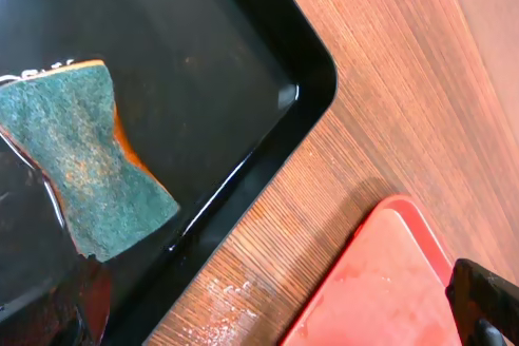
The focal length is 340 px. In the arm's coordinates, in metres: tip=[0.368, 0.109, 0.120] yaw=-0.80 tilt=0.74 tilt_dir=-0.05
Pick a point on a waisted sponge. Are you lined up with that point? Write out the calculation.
Waisted sponge: at (83, 150)
Spot straight below the gripper: (170, 223)
Gap right in the picture ≈ -0.041 m
Gap up in the picture ≈ 0.037 m
Picture right, in the arm's axes = (cos(yaw), sin(yaw)) = (cos(-0.80), sin(-0.80)) = (0.697, -0.717)
Picture up, in the arm's axes = (-sin(yaw), cos(yaw)) = (0.717, 0.697)
Move = gap right × picture right + gap up × picture up = -0.041 × (0.697, -0.717) + 0.037 × (0.717, 0.697) = (-0.002, 0.055) m
Goal = tip + move = (0.368, 0.109) + (-0.002, 0.055) = (0.366, 0.164) m
Length of the move = √((-0.002)² + 0.055²) = 0.055 m
Lined up (within 0.02 m)? 0.055 ≥ 0.02, so no
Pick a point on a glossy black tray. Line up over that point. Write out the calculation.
Glossy black tray: at (258, 62)
Spot straight below the gripper: (170, 223)
Gap right in the picture ≈ 0.067 m
Gap up in the picture ≈ 0.102 m
Picture right, in the arm's axes = (cos(yaw), sin(yaw)) = (cos(-0.80), sin(-0.80)) = (0.697, -0.717)
Picture up, in the arm's axes = (-sin(yaw), cos(yaw)) = (0.717, 0.697)
Move = gap right × picture right + gap up × picture up = 0.067 × (0.697, -0.717) + 0.102 × (0.717, 0.697) = (0.120, 0.023) m
Goal = tip + move = (0.368, 0.109) + (0.120, 0.023) = (0.488, 0.132) m
Length of the move = √(0.120² + 0.023²) = 0.122 m
Lined up before the move (within 0.02 m)? 0.122 ≥ 0.02, so no
